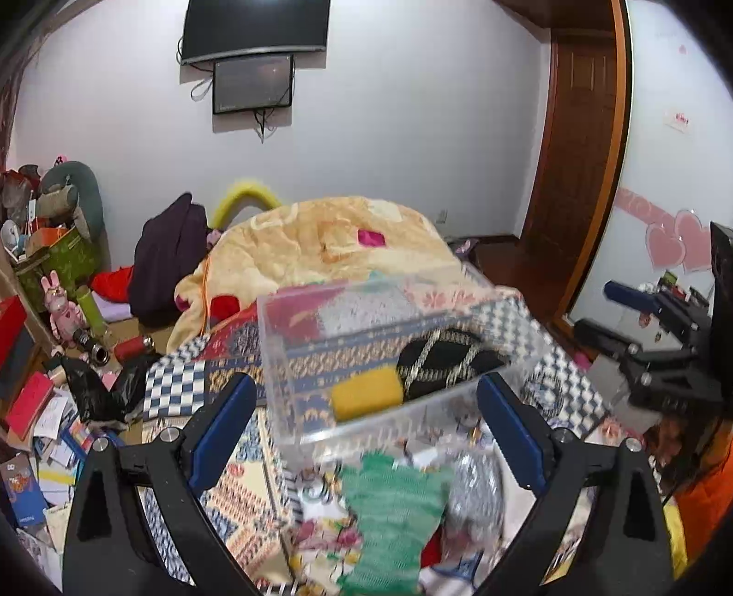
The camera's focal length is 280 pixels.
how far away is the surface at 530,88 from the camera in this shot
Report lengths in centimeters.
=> 148.2 cm, roughly.
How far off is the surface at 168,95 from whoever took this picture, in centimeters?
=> Roughly 87.6 cm from the viewpoint.
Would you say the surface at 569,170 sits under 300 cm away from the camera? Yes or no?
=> Yes
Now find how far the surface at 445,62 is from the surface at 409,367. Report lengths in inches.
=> Close to 73.1 in.
